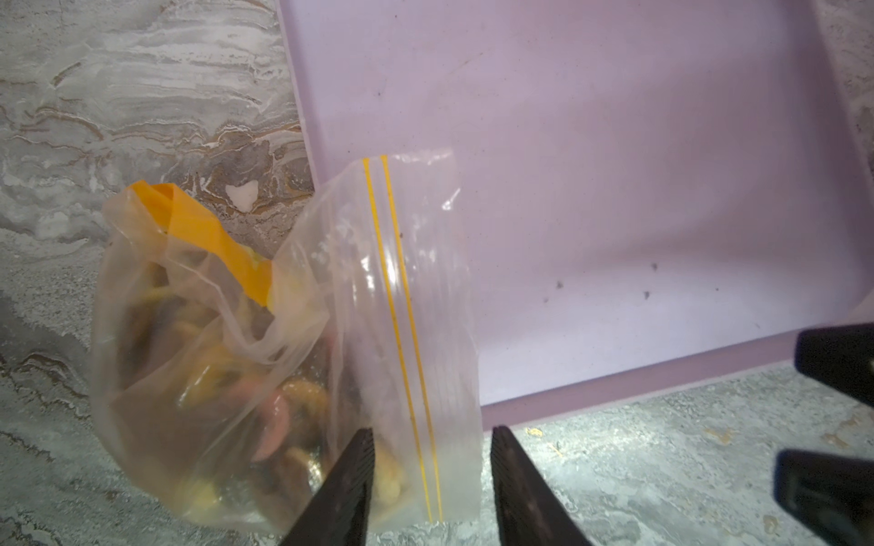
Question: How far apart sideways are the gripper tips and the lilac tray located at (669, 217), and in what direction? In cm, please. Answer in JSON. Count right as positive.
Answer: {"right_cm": 12.6}

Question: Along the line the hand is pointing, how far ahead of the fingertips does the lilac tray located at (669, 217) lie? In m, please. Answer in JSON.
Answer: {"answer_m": 0.095}

